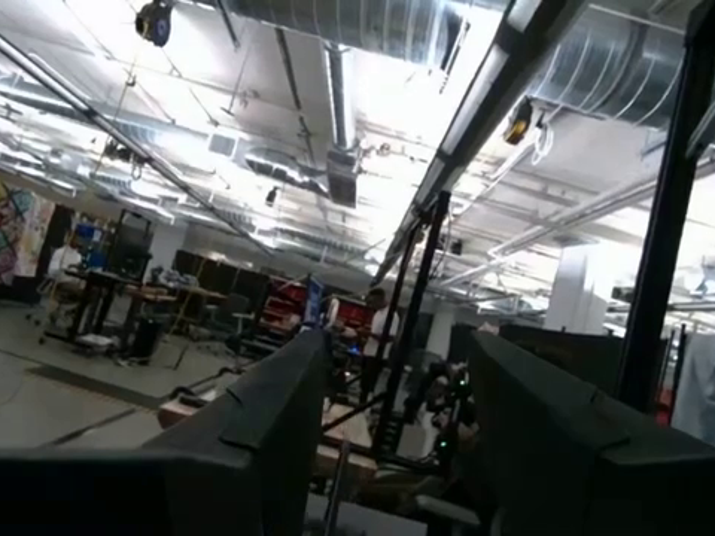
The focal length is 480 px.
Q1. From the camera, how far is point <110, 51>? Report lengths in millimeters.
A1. 4288 mm.

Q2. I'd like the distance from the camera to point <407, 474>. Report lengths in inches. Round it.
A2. 74 in.

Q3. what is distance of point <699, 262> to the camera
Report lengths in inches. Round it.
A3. 194 in.

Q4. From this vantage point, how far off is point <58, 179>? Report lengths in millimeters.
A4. 5915 mm.

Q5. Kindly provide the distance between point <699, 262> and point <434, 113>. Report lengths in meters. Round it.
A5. 3.36 m.

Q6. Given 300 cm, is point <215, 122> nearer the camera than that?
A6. No.

